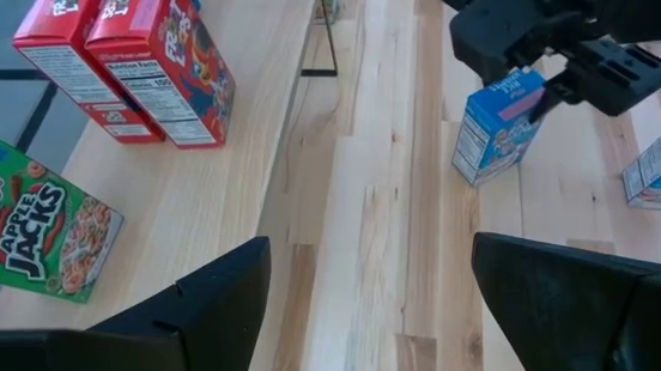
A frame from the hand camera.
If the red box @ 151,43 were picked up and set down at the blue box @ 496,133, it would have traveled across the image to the right.
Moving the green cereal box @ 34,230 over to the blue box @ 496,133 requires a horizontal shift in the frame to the right.
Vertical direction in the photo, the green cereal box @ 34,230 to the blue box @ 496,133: up.
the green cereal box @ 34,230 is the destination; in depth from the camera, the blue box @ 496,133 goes closer
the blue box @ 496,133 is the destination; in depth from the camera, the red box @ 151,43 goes farther
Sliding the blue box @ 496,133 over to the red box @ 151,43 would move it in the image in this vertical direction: up.
